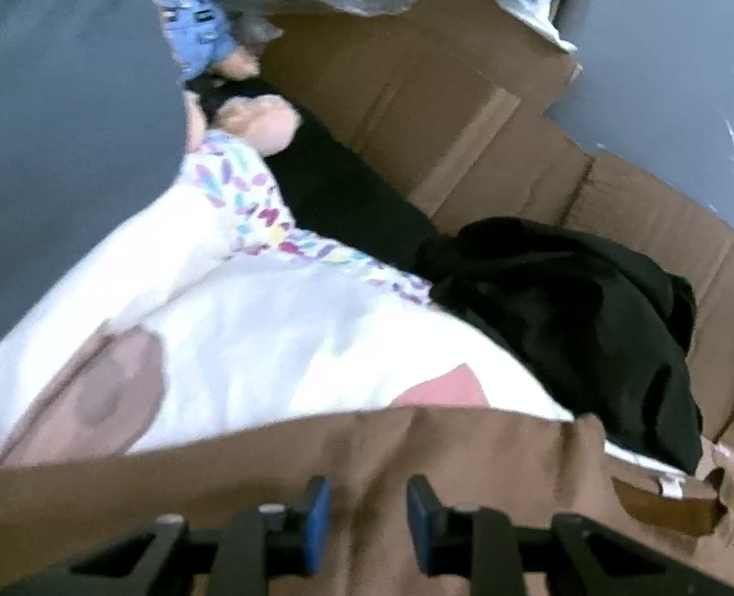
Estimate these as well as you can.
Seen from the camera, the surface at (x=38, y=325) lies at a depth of 0.170m.
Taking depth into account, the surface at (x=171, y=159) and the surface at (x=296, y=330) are 0.116m apart.
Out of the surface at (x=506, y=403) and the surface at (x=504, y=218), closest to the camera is the surface at (x=506, y=403).
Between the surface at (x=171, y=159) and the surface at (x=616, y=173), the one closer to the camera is the surface at (x=171, y=159).
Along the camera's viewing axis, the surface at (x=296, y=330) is 0.236m out.
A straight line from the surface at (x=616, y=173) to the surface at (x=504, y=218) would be 0.137m long.
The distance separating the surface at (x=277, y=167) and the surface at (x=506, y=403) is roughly 0.289m.
